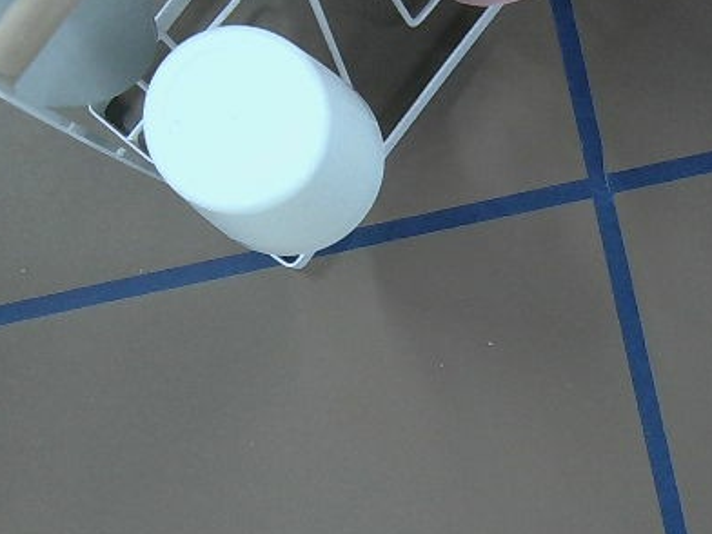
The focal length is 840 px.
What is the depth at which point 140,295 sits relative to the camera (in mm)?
440

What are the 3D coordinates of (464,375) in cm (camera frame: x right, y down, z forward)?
(5.3, 5.3, 40.7)

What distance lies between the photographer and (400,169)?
42.1cm

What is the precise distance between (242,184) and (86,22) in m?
0.111

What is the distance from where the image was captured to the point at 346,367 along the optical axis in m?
0.418

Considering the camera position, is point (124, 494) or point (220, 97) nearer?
point (220, 97)

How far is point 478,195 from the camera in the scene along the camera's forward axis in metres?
0.413

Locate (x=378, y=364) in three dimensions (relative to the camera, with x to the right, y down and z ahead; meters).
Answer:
(0.011, 0.048, 0.415)

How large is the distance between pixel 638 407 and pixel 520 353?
0.062 m

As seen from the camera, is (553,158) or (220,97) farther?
(553,158)

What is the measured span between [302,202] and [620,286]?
0.190 m

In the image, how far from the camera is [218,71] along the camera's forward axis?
267 millimetres

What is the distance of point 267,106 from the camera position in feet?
0.870

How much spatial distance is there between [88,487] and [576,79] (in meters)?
0.317

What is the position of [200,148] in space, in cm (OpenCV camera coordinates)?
(-4.7, -3.6, 26.7)

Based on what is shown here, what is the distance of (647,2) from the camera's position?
0.406 m

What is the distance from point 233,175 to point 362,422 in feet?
0.609

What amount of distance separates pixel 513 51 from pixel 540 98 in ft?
0.089

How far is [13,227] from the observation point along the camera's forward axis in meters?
0.455

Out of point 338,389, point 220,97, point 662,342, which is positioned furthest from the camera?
point 338,389

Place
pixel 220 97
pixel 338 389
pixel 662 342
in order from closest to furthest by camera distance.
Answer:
pixel 220 97 < pixel 662 342 < pixel 338 389

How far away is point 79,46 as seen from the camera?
0.333 metres

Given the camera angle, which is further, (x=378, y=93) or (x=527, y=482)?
(x=378, y=93)
